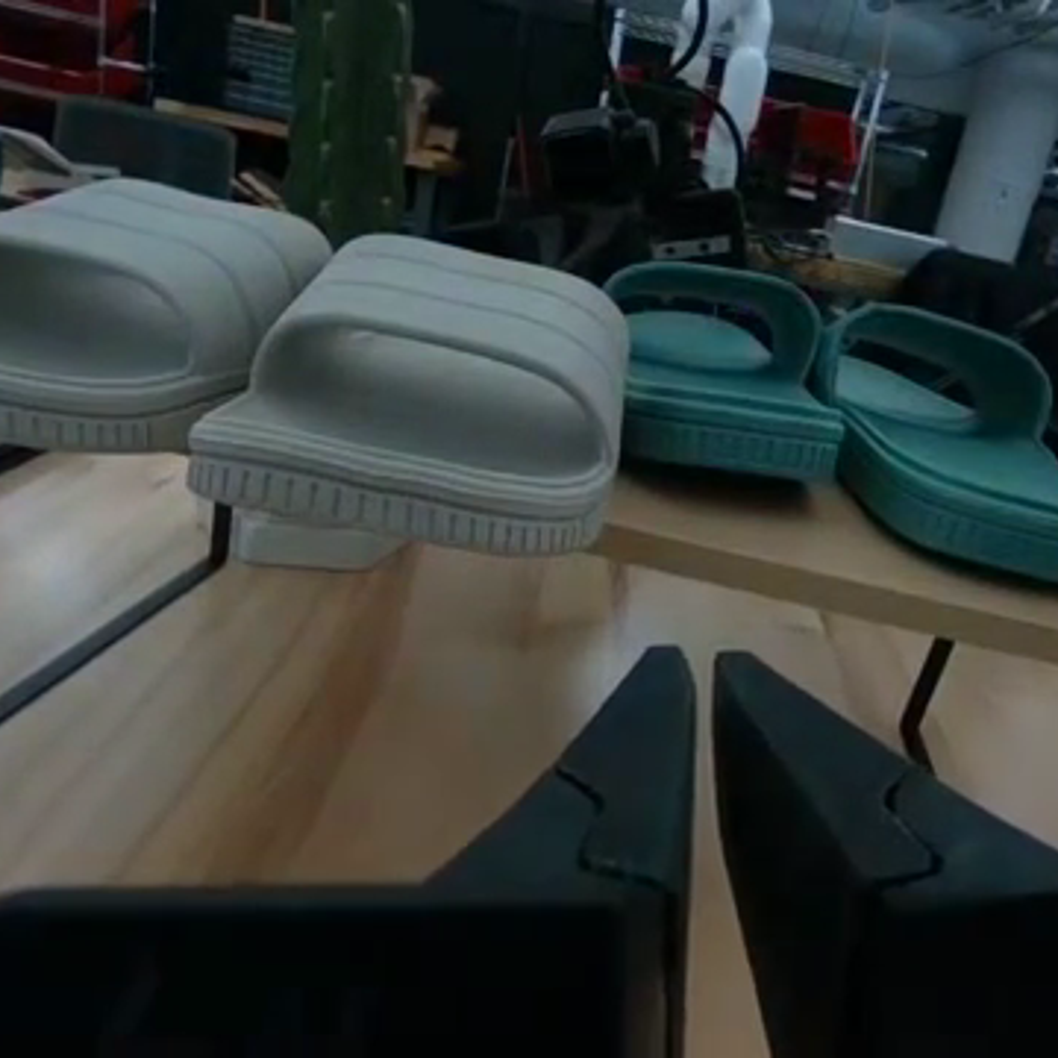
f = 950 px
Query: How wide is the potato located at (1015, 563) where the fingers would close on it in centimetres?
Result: No potato in view.
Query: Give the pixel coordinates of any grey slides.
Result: (418, 386)
